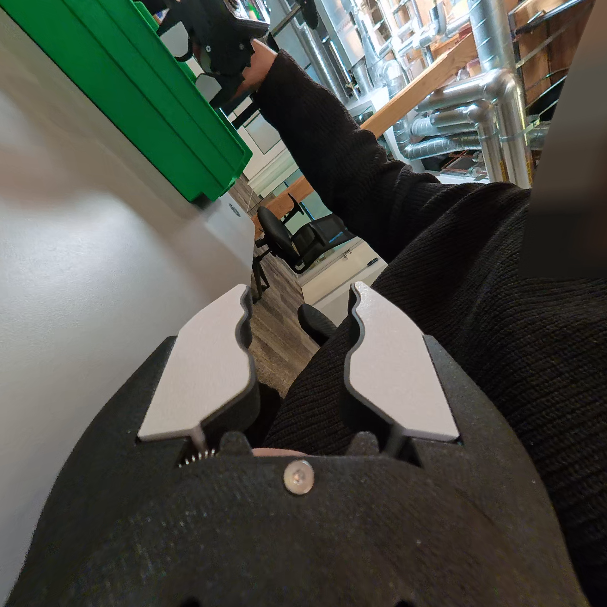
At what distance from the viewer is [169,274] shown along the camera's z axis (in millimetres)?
212

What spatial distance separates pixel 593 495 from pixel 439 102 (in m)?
3.315

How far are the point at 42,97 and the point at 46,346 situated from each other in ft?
0.798

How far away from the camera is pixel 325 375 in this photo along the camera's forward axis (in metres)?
0.291

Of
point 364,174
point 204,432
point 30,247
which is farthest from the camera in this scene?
point 364,174

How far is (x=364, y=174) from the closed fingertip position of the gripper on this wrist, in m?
0.331

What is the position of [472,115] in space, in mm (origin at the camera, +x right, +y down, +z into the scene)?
(1456, -1625, 2198)

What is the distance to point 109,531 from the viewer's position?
0.142 ft

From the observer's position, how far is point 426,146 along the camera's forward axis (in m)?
3.315

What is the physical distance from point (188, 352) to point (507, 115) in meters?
2.896

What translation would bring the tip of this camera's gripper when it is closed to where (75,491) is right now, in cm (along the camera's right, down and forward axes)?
(-4.5, 4.8, -9.2)

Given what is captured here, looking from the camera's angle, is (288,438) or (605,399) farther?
(288,438)

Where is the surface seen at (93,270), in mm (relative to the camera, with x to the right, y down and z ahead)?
(-125, -20, 152)

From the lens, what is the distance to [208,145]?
0.311m

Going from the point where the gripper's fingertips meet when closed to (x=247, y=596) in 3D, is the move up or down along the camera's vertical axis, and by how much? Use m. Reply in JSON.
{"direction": "down", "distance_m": 0.053}

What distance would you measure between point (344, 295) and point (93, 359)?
3150 mm

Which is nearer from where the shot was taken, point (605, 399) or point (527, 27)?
point (605, 399)

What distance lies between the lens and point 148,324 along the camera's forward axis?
16.1 centimetres

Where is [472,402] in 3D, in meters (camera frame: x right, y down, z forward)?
(0.045, 0.026, 0.067)

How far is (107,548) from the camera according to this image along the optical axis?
0.136ft

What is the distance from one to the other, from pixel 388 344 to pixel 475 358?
196 millimetres

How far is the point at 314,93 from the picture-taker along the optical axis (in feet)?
1.258

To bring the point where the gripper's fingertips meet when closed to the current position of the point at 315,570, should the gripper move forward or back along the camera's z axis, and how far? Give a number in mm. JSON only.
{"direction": "back", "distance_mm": 105}

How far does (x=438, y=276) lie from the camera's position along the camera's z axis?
303 millimetres

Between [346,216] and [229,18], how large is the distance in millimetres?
273

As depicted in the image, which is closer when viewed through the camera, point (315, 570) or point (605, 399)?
point (315, 570)

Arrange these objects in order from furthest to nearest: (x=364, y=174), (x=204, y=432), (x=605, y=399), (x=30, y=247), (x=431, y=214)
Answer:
1. (x=364, y=174)
2. (x=431, y=214)
3. (x=605, y=399)
4. (x=30, y=247)
5. (x=204, y=432)
